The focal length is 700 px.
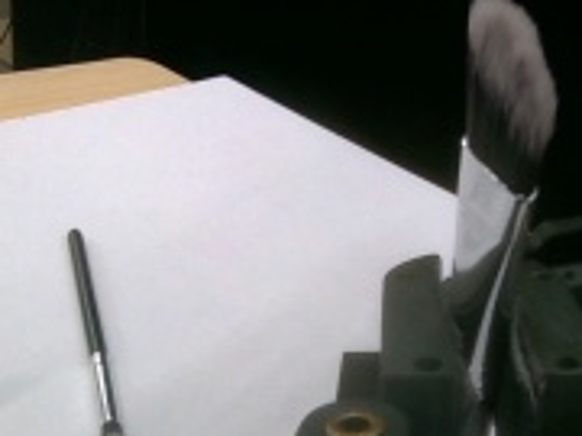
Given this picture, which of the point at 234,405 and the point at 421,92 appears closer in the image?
the point at 234,405

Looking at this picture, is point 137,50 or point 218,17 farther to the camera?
point 137,50

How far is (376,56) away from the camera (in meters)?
1.149

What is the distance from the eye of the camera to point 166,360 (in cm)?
33.2

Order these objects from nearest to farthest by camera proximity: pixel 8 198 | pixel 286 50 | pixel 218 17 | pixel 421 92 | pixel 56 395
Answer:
pixel 56 395 → pixel 8 198 → pixel 421 92 → pixel 286 50 → pixel 218 17

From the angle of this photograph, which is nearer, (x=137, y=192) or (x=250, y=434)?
(x=250, y=434)

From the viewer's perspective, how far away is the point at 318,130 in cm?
59.9

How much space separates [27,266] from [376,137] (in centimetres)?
88.3

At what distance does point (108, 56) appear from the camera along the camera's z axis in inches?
60.03

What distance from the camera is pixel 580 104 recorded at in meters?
0.935

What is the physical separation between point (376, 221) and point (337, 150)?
0.347 feet

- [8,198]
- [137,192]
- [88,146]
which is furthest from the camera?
[88,146]

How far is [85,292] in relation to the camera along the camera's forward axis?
13.98 inches

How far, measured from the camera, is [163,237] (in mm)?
417

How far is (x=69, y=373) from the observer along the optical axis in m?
0.315

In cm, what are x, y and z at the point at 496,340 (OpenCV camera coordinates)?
(2.6, 1.5, 8.4)

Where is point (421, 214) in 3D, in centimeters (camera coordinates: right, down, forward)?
(9.7, -0.3, 51.1)

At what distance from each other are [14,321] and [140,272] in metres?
0.069

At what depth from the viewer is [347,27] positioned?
1174mm

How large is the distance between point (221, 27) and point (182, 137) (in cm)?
89.8

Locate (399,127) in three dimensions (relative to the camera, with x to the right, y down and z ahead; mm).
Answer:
(181, -149, 1157)

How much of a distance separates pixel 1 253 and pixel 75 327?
2.58 inches

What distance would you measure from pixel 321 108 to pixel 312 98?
26 millimetres
